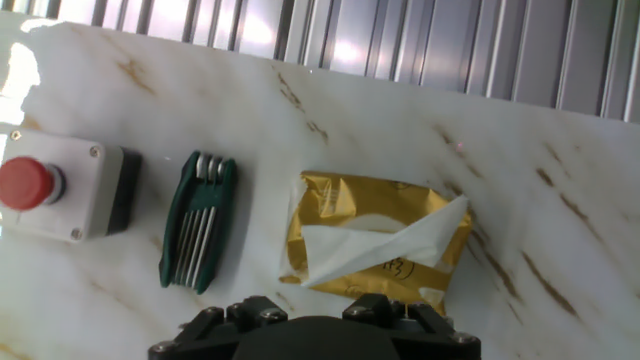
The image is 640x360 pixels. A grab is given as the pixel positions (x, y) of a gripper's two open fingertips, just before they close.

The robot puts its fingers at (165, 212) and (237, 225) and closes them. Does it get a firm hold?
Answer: Yes

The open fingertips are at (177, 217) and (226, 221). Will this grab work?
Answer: No

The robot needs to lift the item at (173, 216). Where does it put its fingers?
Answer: [[160, 211], [241, 230]]

